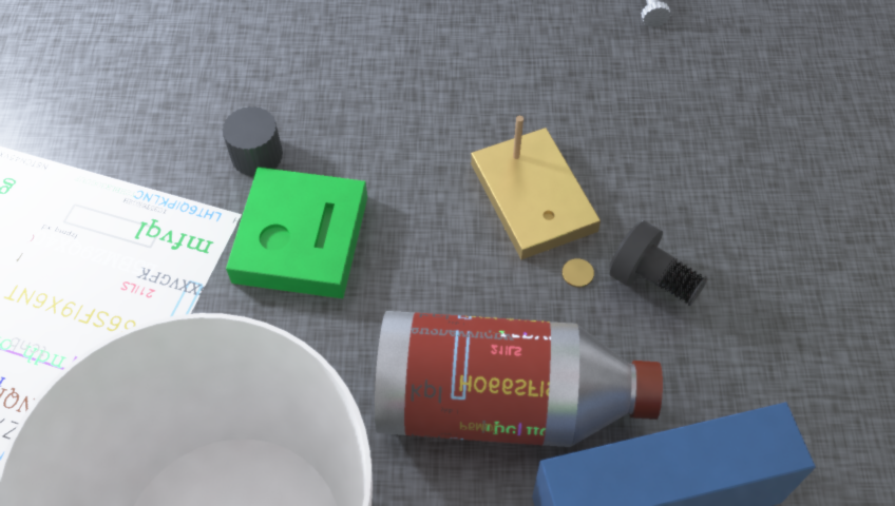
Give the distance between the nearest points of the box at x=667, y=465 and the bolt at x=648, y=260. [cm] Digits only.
8.0
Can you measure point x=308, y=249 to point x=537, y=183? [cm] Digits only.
14.5
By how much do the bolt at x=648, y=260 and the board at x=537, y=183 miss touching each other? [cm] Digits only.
2.3
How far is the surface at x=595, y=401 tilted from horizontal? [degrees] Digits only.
50
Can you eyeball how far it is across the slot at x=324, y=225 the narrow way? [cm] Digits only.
0.6
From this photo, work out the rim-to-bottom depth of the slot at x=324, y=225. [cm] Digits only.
0.5
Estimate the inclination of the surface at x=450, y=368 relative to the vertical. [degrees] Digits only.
74
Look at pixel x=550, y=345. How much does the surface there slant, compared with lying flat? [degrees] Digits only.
13
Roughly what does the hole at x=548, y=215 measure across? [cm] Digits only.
0.7
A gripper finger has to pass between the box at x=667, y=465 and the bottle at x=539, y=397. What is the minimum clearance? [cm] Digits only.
1.3
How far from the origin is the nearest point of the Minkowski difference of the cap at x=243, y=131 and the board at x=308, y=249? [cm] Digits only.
0.6
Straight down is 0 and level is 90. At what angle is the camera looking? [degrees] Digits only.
31
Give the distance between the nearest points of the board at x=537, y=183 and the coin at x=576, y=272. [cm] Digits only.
1.2
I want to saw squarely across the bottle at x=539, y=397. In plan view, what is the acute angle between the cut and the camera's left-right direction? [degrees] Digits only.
85
